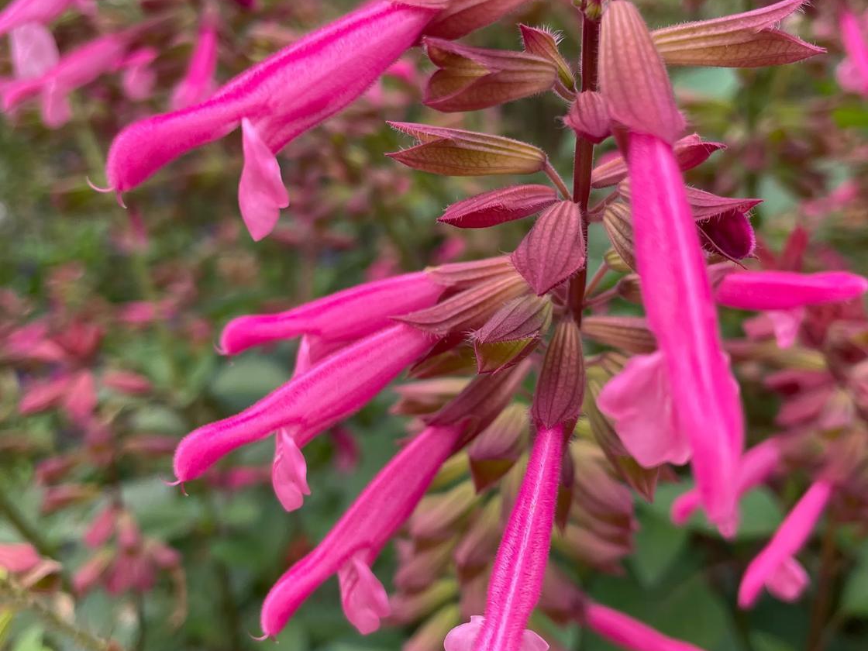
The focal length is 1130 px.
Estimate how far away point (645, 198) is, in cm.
8.5
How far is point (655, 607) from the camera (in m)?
0.18
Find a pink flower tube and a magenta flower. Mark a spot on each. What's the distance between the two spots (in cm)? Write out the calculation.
Pink flower tube: at (687, 325), depth: about 8.0 cm
Magenta flower: at (274, 105), depth: about 9.4 cm
Gap in the image plane: about 3.7 cm
Depth gap = 9.4 - 8.0 = 1.4 cm
Total distance = sqrt(gap in the image plane^2 + depth gap^2) = sqrt(3.7^2 + 1.4^2) = 4.0 cm
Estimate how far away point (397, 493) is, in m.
0.11
